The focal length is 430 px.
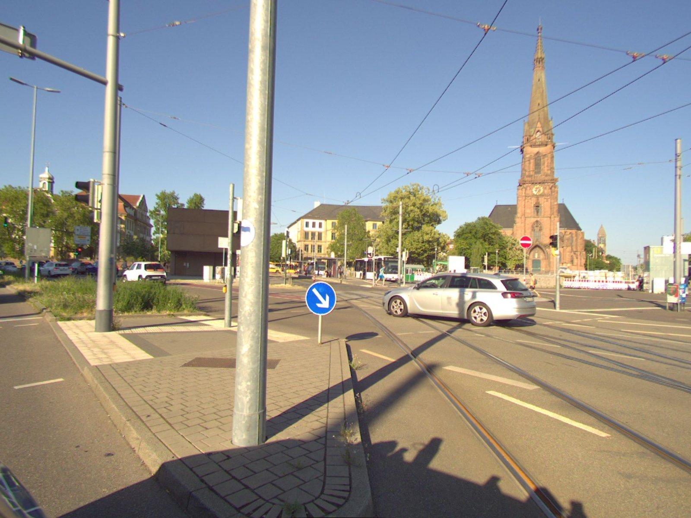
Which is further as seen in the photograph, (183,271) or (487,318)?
(183,271)

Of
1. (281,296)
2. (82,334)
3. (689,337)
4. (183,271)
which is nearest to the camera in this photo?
(82,334)

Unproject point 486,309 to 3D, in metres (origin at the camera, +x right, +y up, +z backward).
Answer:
(3.84, -1.34, -11.77)

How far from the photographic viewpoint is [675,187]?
19.8 metres

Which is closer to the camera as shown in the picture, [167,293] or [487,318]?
[487,318]

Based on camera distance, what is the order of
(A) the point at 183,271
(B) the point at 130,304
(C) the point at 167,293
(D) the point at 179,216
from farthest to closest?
(A) the point at 183,271
(D) the point at 179,216
(C) the point at 167,293
(B) the point at 130,304

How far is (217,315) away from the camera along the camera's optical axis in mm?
14039

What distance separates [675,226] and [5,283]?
117 ft

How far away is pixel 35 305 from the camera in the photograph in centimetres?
1363

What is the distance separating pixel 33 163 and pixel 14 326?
21550 mm

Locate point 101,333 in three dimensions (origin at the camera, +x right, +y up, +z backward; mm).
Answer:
(-5087, -1518, -8891)

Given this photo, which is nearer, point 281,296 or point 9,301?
point 9,301

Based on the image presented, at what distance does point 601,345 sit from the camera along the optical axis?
31.2ft

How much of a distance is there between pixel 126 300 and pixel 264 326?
4502mm

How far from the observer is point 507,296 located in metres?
11.5

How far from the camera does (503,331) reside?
11310 millimetres

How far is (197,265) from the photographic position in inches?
2047

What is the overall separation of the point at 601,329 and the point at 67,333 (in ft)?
44.3

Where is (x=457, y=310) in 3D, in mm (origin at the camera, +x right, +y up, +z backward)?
(3178, -1424, -12358)

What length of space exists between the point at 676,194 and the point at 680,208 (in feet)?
2.16

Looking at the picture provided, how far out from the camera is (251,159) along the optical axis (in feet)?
10.7

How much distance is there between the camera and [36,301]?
14635 mm

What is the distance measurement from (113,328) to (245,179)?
7656mm
